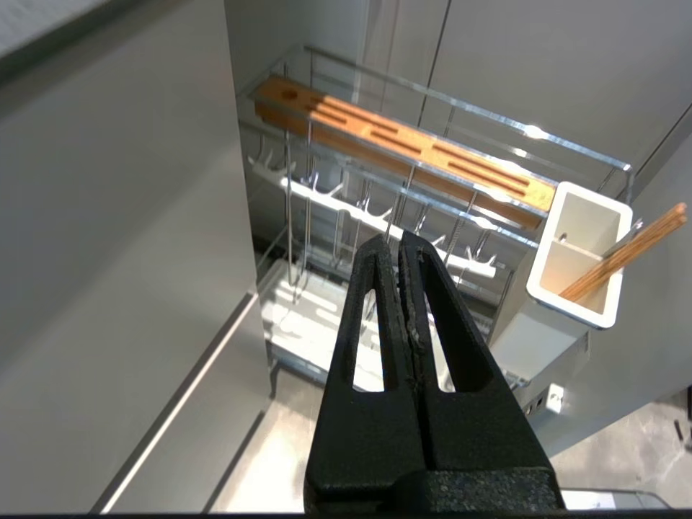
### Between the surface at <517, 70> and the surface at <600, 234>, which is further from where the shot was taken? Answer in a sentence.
Of the surface at <600, 234> and the surface at <517, 70>, the one with the larger depth is the surface at <517, 70>.

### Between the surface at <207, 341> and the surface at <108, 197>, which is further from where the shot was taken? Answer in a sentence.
Of the surface at <108, 197> and the surface at <207, 341>, the one with the larger depth is the surface at <207, 341>.

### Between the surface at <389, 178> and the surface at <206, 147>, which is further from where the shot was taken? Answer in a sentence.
Of the surface at <206, 147> and the surface at <389, 178>, the one with the larger depth is the surface at <389, 178>.

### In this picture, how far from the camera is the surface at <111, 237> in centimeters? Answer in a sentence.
The surface at <111, 237> lies at roughly 29.8 cm from the camera.

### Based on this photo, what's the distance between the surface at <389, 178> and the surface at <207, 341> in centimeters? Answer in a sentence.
The distance from the surface at <389, 178> to the surface at <207, 341> is 27.4 cm.

